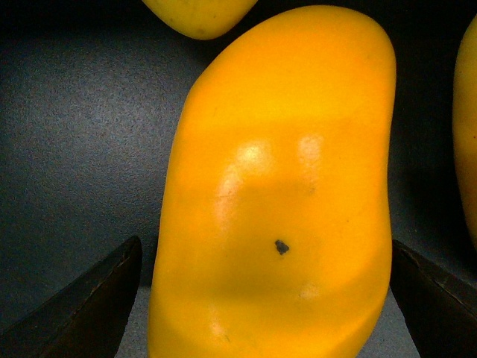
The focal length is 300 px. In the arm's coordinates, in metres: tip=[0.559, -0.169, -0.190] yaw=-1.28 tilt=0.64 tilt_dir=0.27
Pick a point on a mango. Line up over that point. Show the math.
Mango: at (276, 171)
Spot straight below the gripper: (261, 249)
Offset right in the picture ≈ -0.001 m
Offset up in the picture ≈ 0.020 m
Picture right, in the arm's axes = (cos(yaw), sin(yaw)) = (cos(-1.28), sin(-1.28)) = (0.287, -0.958)
Picture up, in the arm's axes = (-sin(yaw), cos(yaw)) = (0.958, 0.287)
Move = offset right · picture right + offset up · picture up = -0.001 · (0.287, -0.958) + 0.020 · (0.958, 0.287) = (0.019, 0.007) m
Goal = tip + move = (0.559, -0.169) + (0.019, 0.007) = (0.578, -0.162) m
Length of the move = √(0.019² + 0.007²) = 0.02025 m
Lined up before the move (within 0.02 m)? 0.02025 ≥ 0.02, so no
